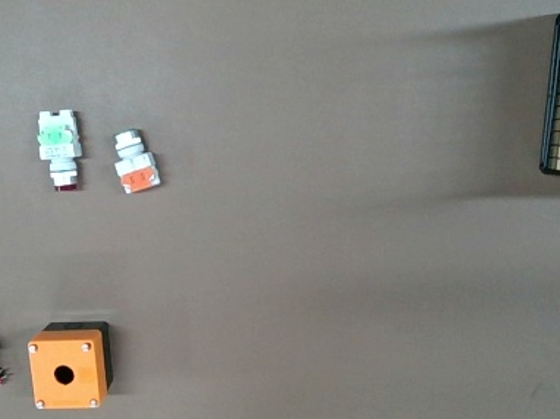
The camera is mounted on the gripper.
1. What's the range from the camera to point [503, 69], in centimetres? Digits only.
61.2
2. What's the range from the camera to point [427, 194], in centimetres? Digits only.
62.5
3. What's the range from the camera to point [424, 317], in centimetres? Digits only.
64.3
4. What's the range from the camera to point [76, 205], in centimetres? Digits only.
60.7
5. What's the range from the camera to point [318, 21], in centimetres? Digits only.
59.6
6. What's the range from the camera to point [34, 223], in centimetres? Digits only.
60.6
